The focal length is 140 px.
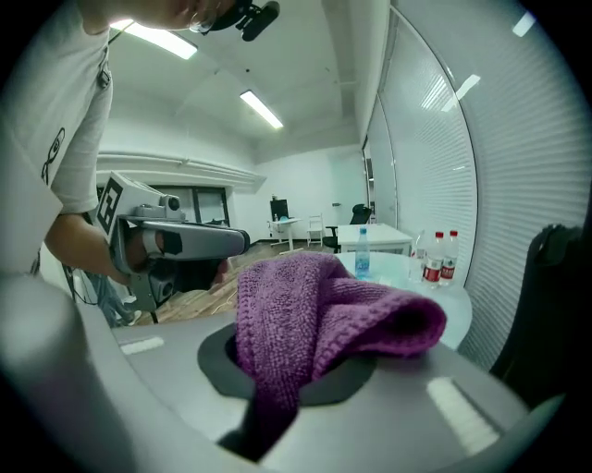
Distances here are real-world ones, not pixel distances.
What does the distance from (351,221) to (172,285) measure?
2666 mm

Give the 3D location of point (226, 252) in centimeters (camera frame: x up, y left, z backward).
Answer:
(-2.2, 6.4, -13.0)

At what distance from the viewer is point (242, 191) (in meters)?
4.059

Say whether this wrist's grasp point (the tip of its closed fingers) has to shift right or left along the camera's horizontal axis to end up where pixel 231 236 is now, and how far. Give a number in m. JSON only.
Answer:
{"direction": "left", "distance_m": 0.051}

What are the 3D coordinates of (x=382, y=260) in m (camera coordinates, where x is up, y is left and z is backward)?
(-0.183, -0.547, -0.746)

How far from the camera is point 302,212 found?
403.6 cm

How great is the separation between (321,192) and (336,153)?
1.124 m

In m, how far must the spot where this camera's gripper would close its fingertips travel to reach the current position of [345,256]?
0.883

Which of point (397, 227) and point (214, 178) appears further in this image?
point (214, 178)

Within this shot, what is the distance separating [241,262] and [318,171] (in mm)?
3085

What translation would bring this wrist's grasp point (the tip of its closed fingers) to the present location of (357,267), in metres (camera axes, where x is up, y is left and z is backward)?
(-0.117, -0.312, -0.494)

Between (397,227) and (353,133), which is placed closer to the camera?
(397,227)

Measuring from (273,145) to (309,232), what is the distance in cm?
289.1

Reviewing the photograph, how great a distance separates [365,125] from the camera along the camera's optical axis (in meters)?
2.096

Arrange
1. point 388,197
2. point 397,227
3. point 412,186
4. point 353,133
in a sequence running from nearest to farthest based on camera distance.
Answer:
1. point 412,186
2. point 397,227
3. point 388,197
4. point 353,133

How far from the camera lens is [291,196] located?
4.044 meters

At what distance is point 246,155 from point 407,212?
168.34 inches

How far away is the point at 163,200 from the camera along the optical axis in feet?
0.479

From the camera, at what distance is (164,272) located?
0.133 meters

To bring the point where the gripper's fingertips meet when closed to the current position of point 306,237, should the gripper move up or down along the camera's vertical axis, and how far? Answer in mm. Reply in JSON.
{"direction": "down", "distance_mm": 161}

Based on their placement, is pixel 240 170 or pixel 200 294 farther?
pixel 240 170

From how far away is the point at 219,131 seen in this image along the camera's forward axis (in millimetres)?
2859

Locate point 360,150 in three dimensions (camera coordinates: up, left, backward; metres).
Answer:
(2.081, -1.767, -3.099)

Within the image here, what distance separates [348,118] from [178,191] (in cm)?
457.5

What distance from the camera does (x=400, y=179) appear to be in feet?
4.008

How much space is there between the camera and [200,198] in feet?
10.151

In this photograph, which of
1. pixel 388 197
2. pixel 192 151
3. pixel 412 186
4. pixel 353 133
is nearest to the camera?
pixel 412 186
